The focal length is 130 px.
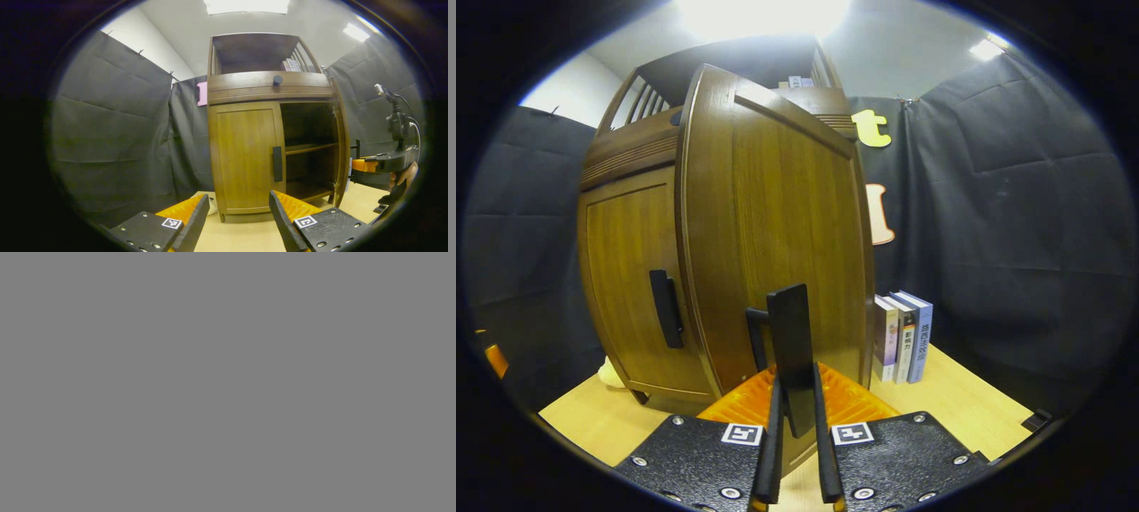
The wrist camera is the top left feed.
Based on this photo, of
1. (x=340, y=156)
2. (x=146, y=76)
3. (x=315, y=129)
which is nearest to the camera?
(x=340, y=156)

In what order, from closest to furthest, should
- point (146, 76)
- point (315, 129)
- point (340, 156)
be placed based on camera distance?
point (340, 156) → point (315, 129) → point (146, 76)

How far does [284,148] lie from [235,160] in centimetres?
19.1

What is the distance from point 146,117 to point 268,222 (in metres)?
1.205

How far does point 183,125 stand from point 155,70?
77.6 cm

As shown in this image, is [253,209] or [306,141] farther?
[306,141]

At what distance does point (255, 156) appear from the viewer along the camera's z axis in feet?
1.414

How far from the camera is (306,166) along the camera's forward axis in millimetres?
712

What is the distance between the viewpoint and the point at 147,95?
3.279ft

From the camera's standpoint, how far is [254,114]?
450 mm

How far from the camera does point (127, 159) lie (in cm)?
70.4

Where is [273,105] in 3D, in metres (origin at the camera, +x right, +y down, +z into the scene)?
(0.184, -0.088, 0.446)

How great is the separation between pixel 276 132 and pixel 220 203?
1.281ft

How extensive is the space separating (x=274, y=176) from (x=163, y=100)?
126.4cm

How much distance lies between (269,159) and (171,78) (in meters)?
1.495

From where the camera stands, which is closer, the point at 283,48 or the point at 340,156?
the point at 340,156

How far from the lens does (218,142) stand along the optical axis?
453 mm

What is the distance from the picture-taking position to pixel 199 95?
1275 mm

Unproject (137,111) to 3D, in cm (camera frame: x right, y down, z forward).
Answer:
(-72.8, -14.2, 88.1)

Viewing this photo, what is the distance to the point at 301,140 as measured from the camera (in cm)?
74.5

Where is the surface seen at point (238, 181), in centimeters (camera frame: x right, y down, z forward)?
(5.2, 23.5, 42.7)

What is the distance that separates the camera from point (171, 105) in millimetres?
1268

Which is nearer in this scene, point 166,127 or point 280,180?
point 280,180
